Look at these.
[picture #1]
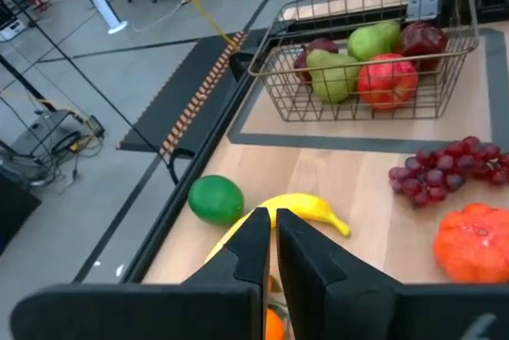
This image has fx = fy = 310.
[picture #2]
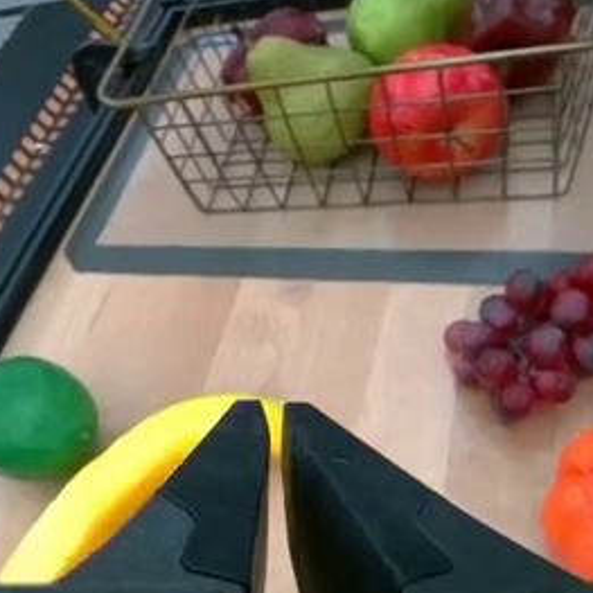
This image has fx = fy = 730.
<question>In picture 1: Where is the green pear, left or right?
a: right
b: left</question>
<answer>a</answer>
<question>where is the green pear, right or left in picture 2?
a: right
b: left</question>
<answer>a</answer>
